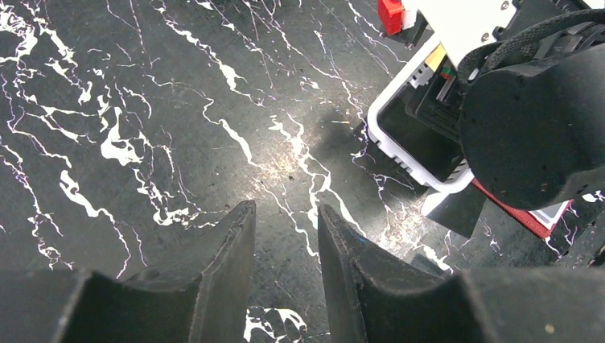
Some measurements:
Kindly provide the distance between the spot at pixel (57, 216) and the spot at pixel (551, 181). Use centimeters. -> About 35.3 centimeters, straight-line.
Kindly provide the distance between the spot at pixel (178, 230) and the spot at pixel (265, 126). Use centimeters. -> About 12.6 centimeters, straight-line.
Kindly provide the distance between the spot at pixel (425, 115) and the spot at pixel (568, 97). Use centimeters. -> About 13.2 centimeters, straight-line.
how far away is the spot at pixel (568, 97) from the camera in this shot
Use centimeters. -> Close to 10.9 centimeters.
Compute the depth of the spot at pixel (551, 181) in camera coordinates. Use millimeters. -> About 121 millimeters from the camera.
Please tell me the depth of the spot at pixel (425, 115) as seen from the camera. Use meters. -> The camera is 0.240 meters from the spot at pixel (425, 115).
